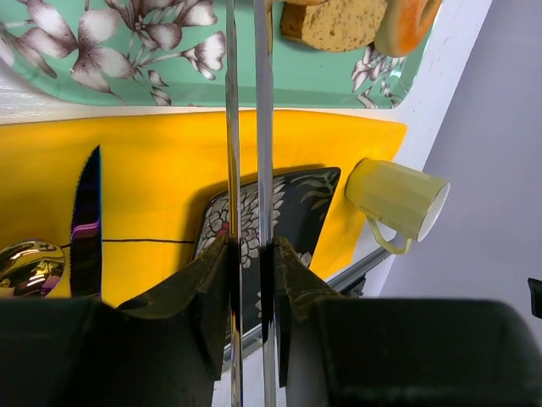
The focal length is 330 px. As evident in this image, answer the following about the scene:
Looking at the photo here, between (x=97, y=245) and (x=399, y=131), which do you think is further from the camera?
(x=399, y=131)

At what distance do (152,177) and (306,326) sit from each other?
195mm

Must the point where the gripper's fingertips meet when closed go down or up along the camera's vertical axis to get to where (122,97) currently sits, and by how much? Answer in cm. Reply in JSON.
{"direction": "up", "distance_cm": 7.6}

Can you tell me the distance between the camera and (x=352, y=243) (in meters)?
0.574

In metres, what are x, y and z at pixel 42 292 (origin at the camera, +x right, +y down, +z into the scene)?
(-0.119, 0.046, 0.176)

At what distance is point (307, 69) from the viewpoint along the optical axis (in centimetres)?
29.0

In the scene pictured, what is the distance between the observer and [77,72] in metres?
0.162

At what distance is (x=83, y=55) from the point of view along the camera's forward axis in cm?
16.1

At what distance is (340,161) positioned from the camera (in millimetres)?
401

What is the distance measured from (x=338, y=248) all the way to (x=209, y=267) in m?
0.451

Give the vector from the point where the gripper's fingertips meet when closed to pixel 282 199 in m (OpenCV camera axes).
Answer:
(0.023, -0.024, 0.183)

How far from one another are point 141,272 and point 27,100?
137 mm

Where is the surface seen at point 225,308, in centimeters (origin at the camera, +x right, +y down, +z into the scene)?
(-1.3, 3.5, 11.5)

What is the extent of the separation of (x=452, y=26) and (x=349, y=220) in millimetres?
333

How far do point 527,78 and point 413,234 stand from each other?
0.448m

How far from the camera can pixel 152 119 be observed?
201 millimetres

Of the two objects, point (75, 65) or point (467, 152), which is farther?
point (467, 152)

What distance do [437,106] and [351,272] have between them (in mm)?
353

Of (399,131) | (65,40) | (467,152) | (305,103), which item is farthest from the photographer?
(467,152)

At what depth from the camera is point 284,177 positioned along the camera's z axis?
304 millimetres

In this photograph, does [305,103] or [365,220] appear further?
[365,220]

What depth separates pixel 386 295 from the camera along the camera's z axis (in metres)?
0.917

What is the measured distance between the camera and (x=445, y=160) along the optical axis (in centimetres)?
72.2

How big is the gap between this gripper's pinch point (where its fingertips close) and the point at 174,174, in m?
0.105

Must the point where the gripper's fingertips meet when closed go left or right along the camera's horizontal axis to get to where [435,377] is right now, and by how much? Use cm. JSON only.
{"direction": "right", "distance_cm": 2.1}

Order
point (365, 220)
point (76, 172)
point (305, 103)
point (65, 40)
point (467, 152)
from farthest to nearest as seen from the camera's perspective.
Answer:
point (467, 152) > point (365, 220) > point (305, 103) > point (76, 172) > point (65, 40)

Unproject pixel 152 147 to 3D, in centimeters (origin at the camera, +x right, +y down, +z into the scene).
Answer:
(-7.1, -3.7, 20.9)
